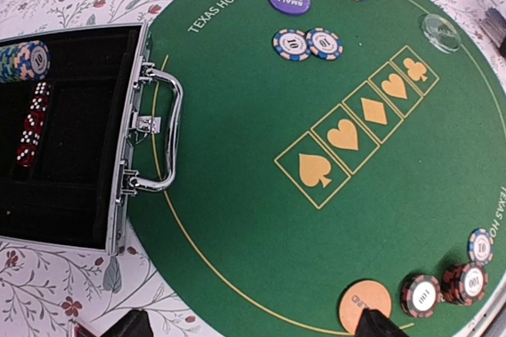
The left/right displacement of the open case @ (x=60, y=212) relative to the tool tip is 16 centimetres to the left.
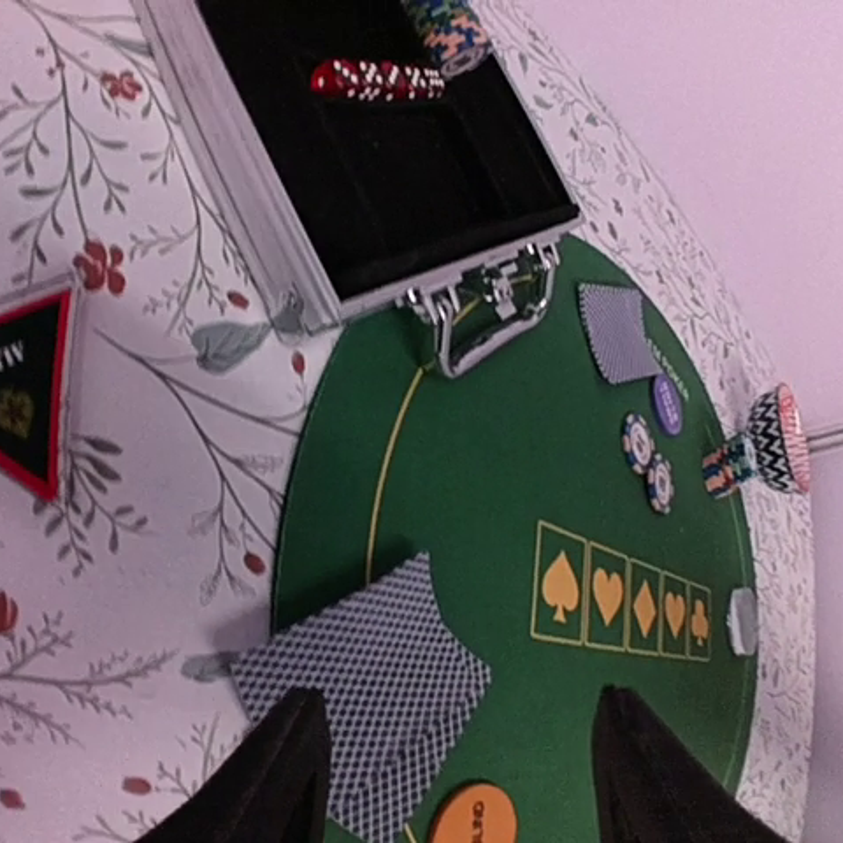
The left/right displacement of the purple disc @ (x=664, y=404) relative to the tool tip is 15 centimetres to the right.
